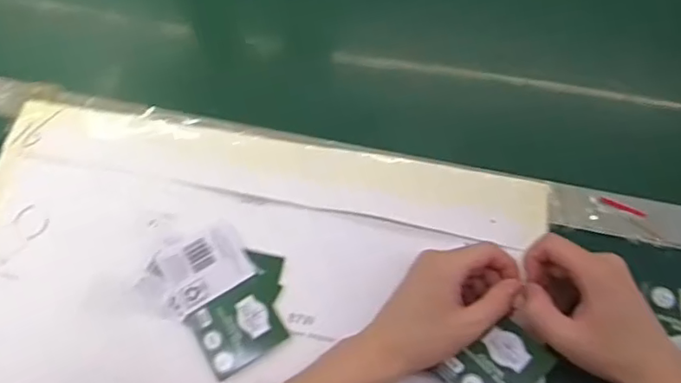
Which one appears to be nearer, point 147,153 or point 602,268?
point 602,268

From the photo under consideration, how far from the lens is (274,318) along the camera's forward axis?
1.684 ft

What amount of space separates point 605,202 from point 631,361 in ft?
0.566

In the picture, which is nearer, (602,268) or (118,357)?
(602,268)

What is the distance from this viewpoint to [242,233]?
1.773 feet

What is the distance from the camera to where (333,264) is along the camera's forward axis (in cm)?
53.4

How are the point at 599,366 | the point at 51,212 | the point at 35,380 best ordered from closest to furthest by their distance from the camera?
1. the point at 599,366
2. the point at 35,380
3. the point at 51,212

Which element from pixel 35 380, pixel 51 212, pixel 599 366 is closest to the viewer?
pixel 599 366

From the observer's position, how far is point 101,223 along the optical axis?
557 millimetres

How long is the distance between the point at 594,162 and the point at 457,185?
2.058 feet

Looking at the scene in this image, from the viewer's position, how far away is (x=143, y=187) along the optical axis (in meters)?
0.568

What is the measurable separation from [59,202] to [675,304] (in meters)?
0.559

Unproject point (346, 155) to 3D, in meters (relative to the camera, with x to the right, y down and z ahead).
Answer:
(0.005, -0.036, 0.579)

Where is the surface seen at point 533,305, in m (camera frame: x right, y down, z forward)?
(0.144, 0.085, 0.456)

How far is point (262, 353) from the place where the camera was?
19.82 inches

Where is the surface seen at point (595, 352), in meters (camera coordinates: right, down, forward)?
(0.181, 0.114, 0.438)

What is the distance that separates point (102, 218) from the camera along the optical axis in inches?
21.99

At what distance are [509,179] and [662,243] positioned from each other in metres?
0.143

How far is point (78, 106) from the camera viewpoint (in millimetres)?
608

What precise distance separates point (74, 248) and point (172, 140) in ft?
0.456

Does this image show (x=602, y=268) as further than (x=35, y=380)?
No

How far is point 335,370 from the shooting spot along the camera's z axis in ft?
1.562

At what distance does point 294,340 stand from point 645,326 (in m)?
0.271
